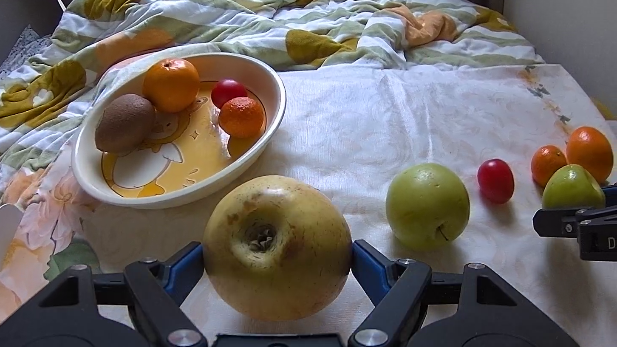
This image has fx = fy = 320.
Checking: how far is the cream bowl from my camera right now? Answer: approx. 28.3 centimeters
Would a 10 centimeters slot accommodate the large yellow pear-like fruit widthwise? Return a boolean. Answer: true
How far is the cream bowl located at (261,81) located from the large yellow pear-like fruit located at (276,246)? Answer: approx. 20.1 centimeters
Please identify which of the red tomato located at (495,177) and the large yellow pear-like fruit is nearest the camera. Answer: the large yellow pear-like fruit
